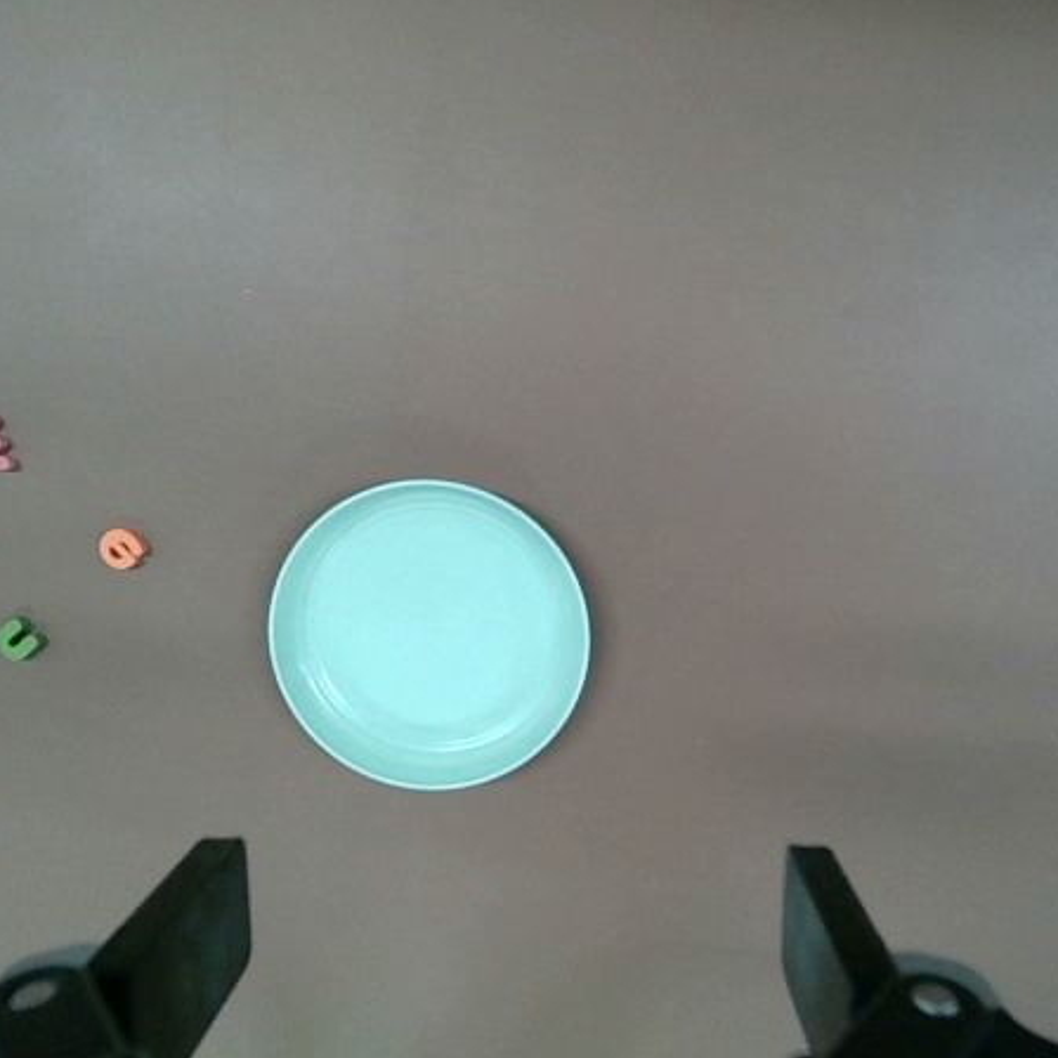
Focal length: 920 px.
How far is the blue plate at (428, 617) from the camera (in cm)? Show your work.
True span ≈ 19.8 cm
Edges: (270, 634), (589, 634)
Span in the image = 589 - 270 = 319 px
Depth = focal length * true span / span in the image = 920 * 19.8 / 319 = 57.1 cm
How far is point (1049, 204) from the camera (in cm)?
53.9
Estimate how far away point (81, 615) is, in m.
0.592
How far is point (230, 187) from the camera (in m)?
0.545
